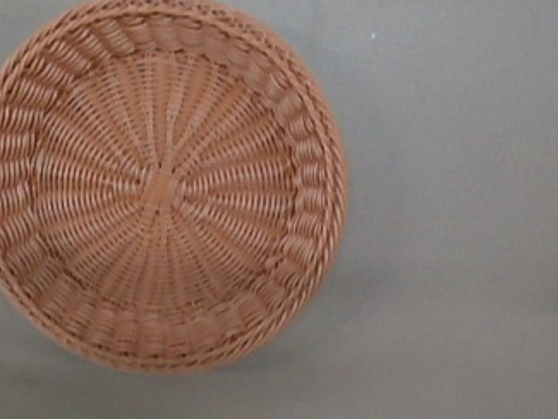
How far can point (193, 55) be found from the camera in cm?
54.0

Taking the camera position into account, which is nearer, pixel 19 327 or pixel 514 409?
pixel 19 327

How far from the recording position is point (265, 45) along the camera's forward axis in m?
0.506

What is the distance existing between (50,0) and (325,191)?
266 millimetres

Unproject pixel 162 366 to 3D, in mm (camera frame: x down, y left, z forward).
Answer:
(128, 96, 530)

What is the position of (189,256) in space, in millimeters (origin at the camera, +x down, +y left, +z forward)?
(41, 76, 563)

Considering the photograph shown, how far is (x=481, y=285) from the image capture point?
60.0 cm

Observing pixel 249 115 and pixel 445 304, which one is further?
pixel 445 304

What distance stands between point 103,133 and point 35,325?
0.596 feet

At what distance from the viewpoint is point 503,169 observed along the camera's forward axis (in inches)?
23.14

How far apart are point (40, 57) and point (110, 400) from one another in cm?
30.1

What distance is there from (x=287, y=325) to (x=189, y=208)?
127 mm

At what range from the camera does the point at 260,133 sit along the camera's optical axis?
21.77 inches

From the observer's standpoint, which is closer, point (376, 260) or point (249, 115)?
point (249, 115)

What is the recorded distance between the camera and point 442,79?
22.57 inches

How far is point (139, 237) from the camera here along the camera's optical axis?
1.830 feet

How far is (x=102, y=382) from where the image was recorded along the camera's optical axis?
1.918 ft

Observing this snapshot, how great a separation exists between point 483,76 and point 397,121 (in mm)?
78

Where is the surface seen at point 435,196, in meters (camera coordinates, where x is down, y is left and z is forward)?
(-0.010, -0.133, 0.586)

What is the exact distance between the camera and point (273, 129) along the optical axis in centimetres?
55.4

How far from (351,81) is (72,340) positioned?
1.020ft
